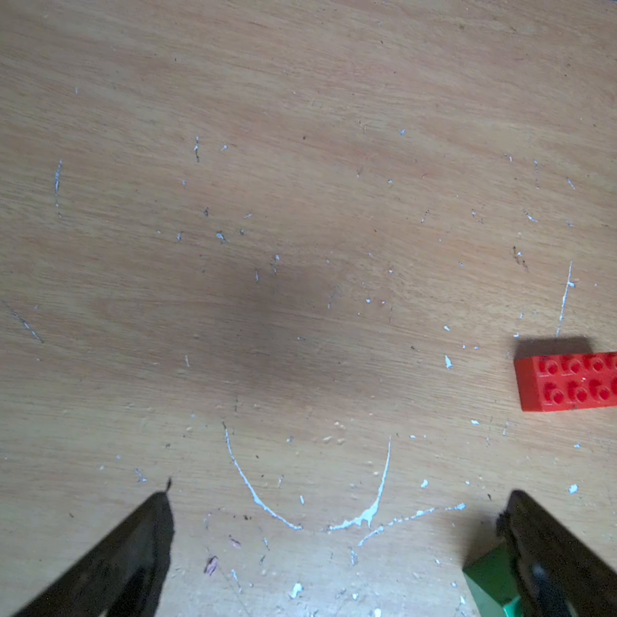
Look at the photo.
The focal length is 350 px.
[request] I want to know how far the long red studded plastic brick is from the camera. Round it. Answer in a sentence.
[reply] From where the picture was taken, the long red studded plastic brick is about 22 centimetres away.
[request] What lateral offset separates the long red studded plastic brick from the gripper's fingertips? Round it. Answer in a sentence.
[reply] The left/right gap between the gripper fingers and the long red studded plastic brick measures 14 centimetres to the right.
